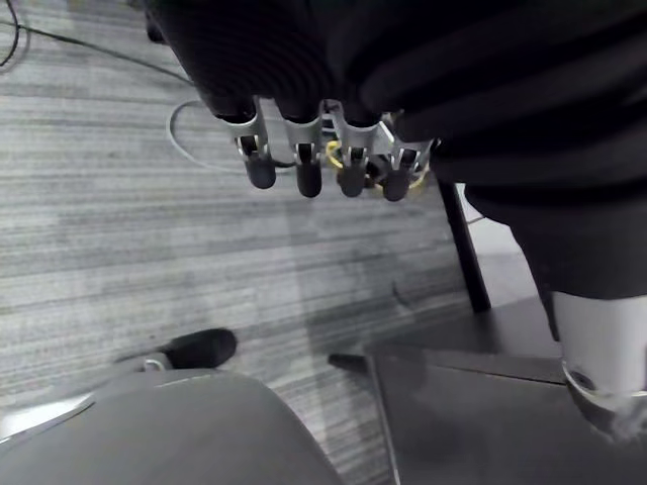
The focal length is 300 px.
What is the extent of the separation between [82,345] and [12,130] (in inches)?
14.88

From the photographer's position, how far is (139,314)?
517 millimetres

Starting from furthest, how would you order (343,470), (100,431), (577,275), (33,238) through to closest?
(343,470), (33,238), (100,431), (577,275)

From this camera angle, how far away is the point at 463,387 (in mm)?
260

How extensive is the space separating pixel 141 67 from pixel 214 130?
0.18m

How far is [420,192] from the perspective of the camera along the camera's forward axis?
33.18 inches

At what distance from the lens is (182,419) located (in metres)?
0.09

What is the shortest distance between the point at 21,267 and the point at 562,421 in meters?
0.69

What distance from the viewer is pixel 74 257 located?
1.637 feet

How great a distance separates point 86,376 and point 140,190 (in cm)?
32.1

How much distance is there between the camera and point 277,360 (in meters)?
0.59

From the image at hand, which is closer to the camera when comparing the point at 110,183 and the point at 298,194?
the point at 110,183

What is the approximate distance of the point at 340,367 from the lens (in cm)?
64.0

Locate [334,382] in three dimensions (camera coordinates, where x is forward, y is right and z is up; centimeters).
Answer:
(62.8, 0.2, -26.8)

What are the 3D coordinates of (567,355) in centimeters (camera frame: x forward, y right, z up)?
(8.7, 6.6, -2.9)

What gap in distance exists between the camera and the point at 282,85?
72mm

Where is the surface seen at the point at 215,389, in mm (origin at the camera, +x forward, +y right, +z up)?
(113, -43, -51)

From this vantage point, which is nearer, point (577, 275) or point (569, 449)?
point (577, 275)

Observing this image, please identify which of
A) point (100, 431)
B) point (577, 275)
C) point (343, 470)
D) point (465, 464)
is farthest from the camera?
point (343, 470)

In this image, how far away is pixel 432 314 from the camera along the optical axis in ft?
2.54

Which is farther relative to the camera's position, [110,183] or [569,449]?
[110,183]

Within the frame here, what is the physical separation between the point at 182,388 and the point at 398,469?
36.5 cm

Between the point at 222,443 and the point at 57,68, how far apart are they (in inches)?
30.59
